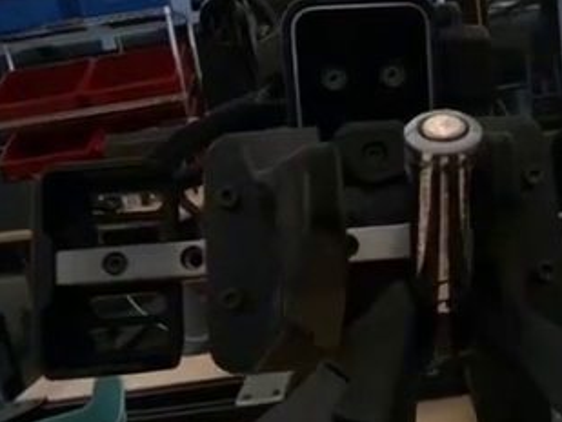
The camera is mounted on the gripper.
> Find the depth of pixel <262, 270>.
14.1 cm.
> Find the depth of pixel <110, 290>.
16.9 cm.
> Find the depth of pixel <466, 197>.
8.9 cm.
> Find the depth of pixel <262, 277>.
14.0 cm.
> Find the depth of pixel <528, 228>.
13.9 cm.
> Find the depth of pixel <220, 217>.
14.8 cm.
